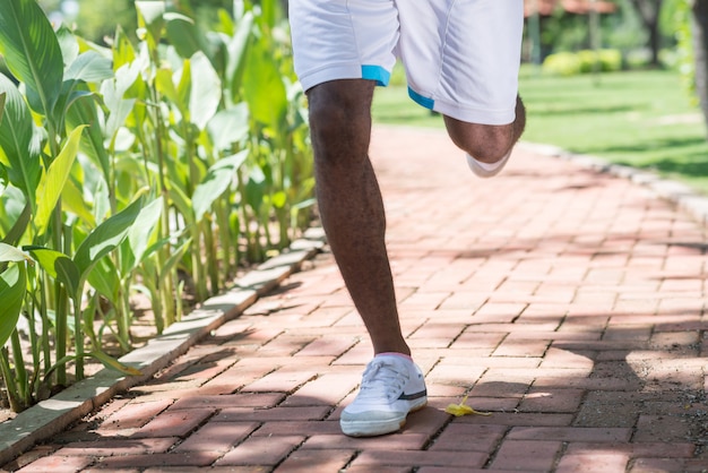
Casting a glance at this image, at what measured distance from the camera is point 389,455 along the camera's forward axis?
13.1 ft

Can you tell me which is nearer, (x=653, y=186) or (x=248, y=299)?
(x=248, y=299)

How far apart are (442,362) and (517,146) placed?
453 inches

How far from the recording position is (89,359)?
583cm

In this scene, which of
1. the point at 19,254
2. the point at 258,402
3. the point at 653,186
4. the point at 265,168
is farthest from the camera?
the point at 653,186

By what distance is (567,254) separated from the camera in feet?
26.8

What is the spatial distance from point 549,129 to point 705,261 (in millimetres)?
12943

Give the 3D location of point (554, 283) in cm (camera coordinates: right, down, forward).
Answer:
(80, 19, 713)

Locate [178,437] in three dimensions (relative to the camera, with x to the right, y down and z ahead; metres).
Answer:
(-0.43, 0.49, 4.37)

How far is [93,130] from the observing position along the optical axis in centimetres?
560

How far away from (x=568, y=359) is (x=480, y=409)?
80 centimetres

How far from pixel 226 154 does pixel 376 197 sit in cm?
350

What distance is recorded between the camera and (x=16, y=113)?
482 cm

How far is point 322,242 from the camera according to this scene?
9.14 metres

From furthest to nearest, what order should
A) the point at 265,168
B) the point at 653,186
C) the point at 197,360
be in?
1. the point at 653,186
2. the point at 265,168
3. the point at 197,360

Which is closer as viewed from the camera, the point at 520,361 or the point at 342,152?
the point at 342,152

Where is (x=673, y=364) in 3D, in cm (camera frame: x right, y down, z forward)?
(89, 36, 503)

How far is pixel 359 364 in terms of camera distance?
5.32 meters

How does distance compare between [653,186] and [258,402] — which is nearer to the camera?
[258,402]

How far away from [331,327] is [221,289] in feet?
4.80

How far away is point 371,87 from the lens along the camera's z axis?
174 inches

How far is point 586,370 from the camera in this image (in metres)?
5.02

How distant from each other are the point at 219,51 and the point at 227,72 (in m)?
0.11
